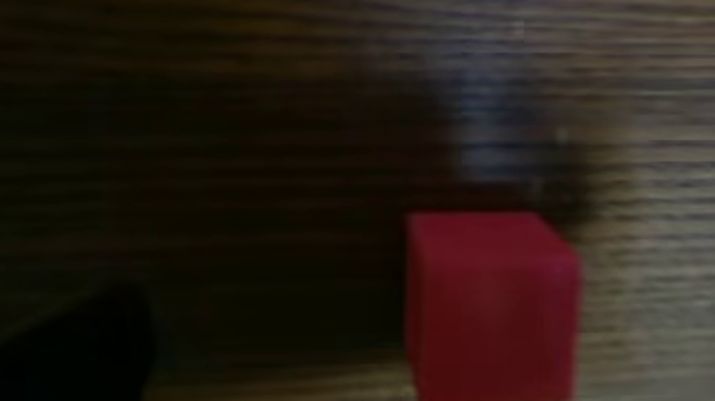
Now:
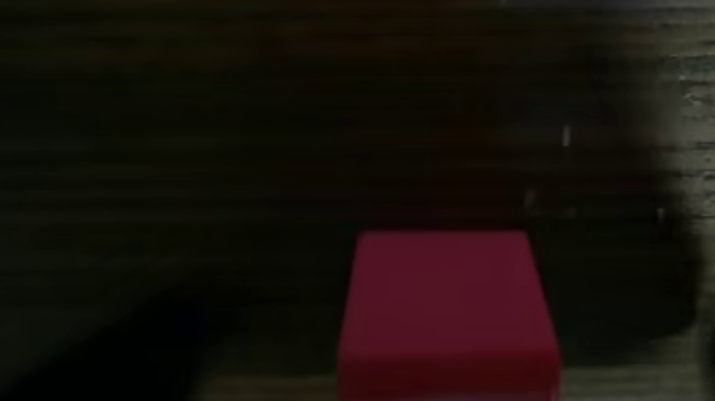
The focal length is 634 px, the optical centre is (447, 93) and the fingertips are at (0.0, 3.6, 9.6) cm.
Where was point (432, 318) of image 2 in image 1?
[484, 246]
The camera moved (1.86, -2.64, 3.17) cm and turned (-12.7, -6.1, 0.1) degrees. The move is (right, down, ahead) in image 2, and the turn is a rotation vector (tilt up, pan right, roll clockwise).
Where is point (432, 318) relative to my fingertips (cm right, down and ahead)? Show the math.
Match in image 1: (484, 246)
Lens distortion: small
Corrected for the turn = (484, 246) rotated by (12.7, 6.1, -0.1) degrees = (551, 103)
Parallax in y = 103 − 318 = -215 px
Pixels from centre = 103 − 93 = 10 px
Depth = (focal length × move down − pixels from centre × move ahead) / parallax = (634 × (-2.64) − 10 × 3.17) / (-215) = (-1673.76 − 31.7) / (-215) = -1705.46 / (-215) = 7.9 cm
Right of the camera = (x − centre x) × depth / focal length = (432 − 447) × 7.9 / 634 = -0.2 cm
Down from the camera = (y − centre y) × depth / focal length = (318 − 93) × 7.9 / 634 = 2.8 cm
From the fingertips = (right, down, depth) − fingertips = (-0.2, 2.8, 7.9) − (0.0, 3.6, 9.6) = (-0.2, -0.8, -1.7) cm
Would the fingertips close on that exact spot? maybe
